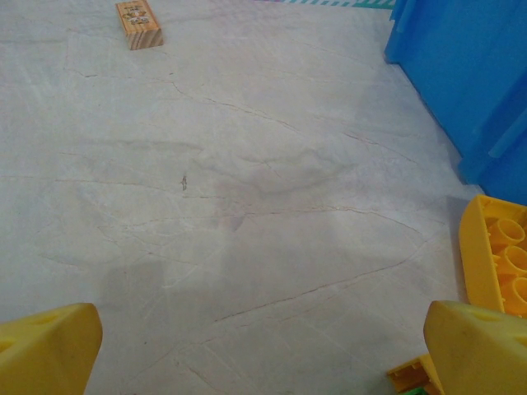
Hit the small tan block near 138,23 sideways toward the farthest side edge of the frame. Which way is that, right or left? Format: JSON
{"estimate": "right"}
In standard image pixel coordinates, would the check x(the small tan block near 138,23) < x(the yellow-orange brick near 498,263) pass? Format: JSON
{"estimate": "yes"}
If you stood behind the camera looking the way it points, which hand would be on the side of the yellow-orange brick near 498,263: left or right? Format: JSON
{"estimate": "right"}
Assuming the yellow-orange brick near 498,263 and the small tan block near 138,23 were identical in real size, which would cover more pixels, the yellow-orange brick near 498,263 or the small tan block near 138,23? Format: JSON
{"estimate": "the yellow-orange brick"}
